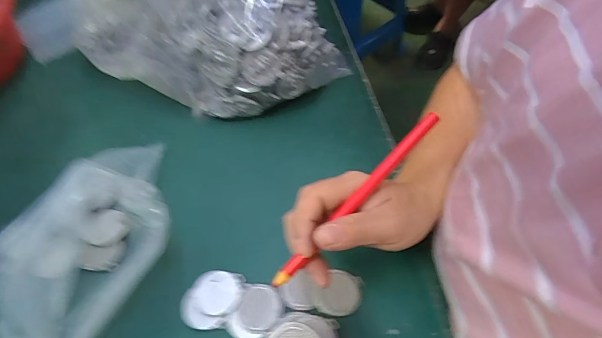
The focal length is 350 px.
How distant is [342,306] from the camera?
32.1 cm

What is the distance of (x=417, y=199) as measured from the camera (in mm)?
273

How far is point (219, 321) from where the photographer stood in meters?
0.32

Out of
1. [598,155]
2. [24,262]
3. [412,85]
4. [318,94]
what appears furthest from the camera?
[412,85]

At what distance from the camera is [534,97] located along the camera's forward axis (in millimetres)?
207

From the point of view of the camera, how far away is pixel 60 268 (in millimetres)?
345

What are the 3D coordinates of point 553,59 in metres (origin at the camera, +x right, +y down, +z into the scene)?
(0.142, -0.062, 0.200)

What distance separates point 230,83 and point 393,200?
0.23 m

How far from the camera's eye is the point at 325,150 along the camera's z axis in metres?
0.42

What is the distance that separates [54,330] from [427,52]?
1.39 metres

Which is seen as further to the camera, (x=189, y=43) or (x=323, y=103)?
(x=323, y=103)

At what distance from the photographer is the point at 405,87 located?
4.256 feet

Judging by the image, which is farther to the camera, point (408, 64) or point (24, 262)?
point (408, 64)

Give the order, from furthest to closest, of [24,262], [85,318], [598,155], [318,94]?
[318,94]
[24,262]
[85,318]
[598,155]

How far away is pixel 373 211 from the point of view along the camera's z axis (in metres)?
0.24

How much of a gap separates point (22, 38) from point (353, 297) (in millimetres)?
585

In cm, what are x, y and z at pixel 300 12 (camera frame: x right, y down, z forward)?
(-0.1, -17.4, 39.3)

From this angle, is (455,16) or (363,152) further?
(455,16)

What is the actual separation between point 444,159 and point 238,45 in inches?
8.91

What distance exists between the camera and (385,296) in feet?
1.07

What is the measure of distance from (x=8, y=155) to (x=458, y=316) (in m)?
0.53

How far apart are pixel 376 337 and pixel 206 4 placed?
1.281ft

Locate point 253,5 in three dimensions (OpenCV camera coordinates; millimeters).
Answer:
(-47, -163, 354)
